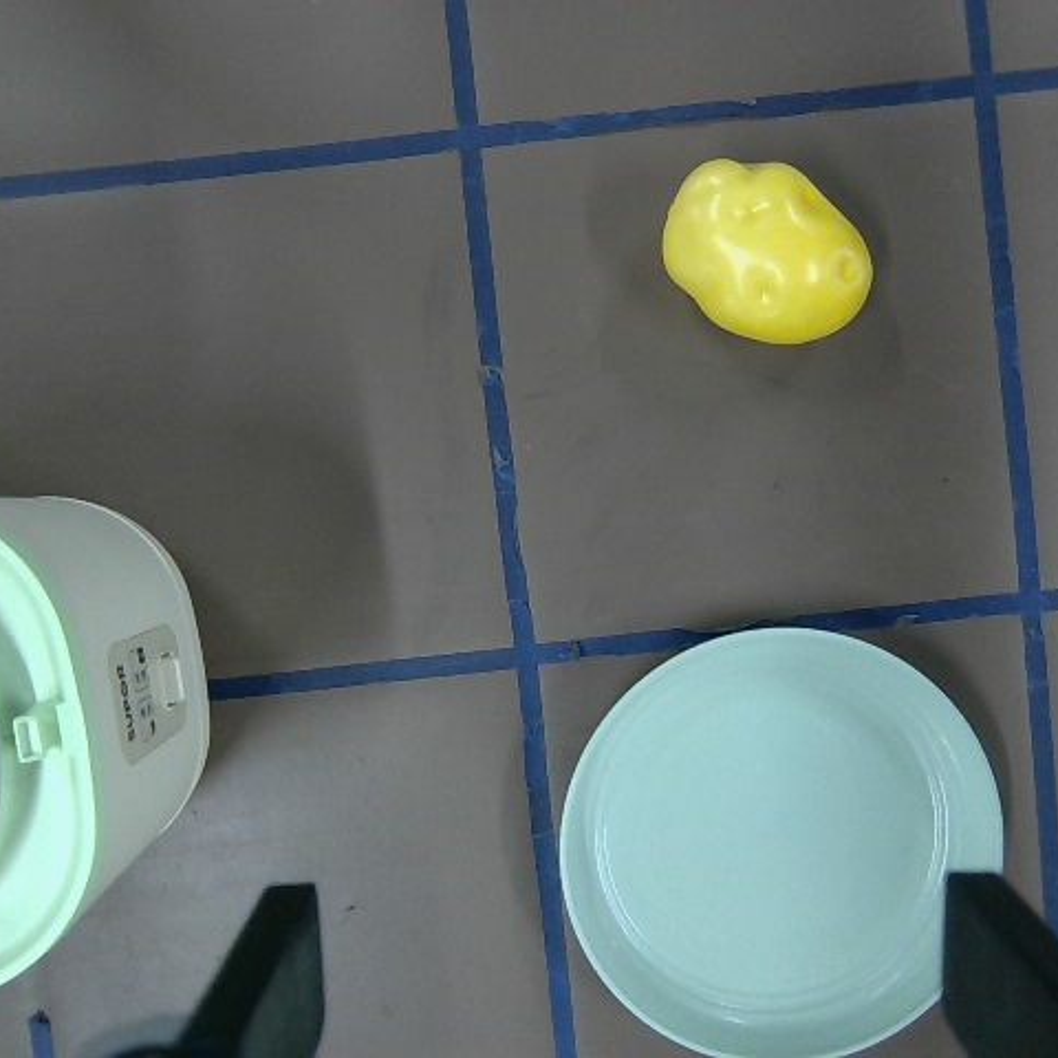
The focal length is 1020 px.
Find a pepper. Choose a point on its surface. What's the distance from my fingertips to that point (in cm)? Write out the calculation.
Where the fingertips would meet: at (626, 905), depth ≈ 16.0 cm
Pepper: at (768, 254), depth ≈ 42.7 cm
Forward = object depth − fingertip depth = 42.7 − 16.0 = 26.7 cm
Right of the fingertips ≈ 7.7 cm
Down from the fingertips ≈ -17.2 cm
Total distance = √(forward² + right² + down²) = √(26.7² + 7.7² + (-17.2)²) = 32.7 cm
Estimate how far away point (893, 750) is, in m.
0.476
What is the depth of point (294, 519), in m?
0.476
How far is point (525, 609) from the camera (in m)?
0.480
